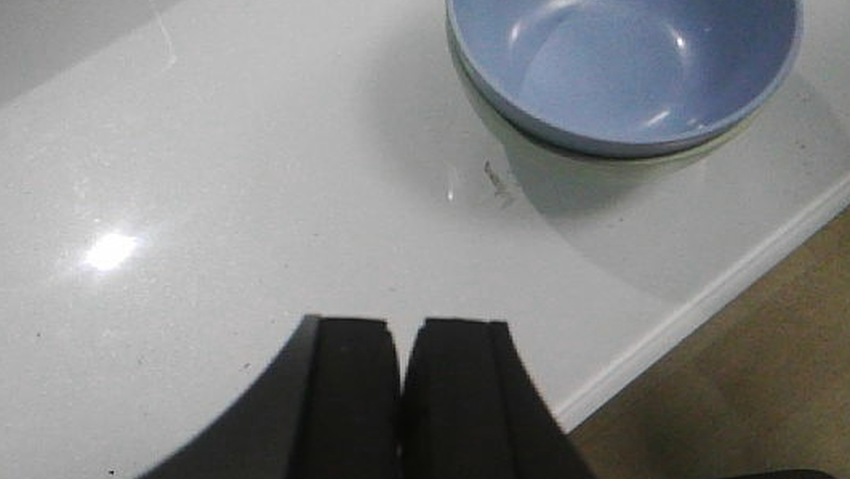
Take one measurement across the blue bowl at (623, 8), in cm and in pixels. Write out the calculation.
Physical size: about 13.2 cm
Edge pixels: (449, 12), (799, 12)
Size in pixels = 799 - 449 = 350 px
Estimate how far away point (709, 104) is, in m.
0.327
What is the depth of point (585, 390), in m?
0.308
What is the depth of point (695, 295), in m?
0.322
